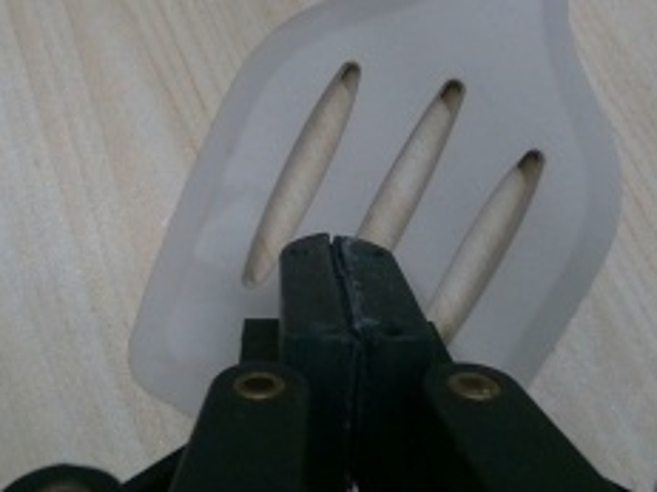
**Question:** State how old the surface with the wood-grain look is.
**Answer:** Can't tell from the photo.

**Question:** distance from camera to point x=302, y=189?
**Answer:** Point x=302, y=189 sits about 122 mm away.

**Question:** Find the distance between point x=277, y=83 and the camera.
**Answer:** Somewhere near 126 mm.

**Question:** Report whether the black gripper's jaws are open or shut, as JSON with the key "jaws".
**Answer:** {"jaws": "shut"}

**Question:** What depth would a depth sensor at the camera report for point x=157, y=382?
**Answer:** It's about 113 mm away.

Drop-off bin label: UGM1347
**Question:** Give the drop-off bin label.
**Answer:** The drop-off bin label is UGM1347.

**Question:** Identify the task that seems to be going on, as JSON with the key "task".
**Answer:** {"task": "handling a slotted spatula with a gripper"}

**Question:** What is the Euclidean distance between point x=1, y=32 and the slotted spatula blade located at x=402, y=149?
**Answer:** Roughly 88 mm in a straight line.

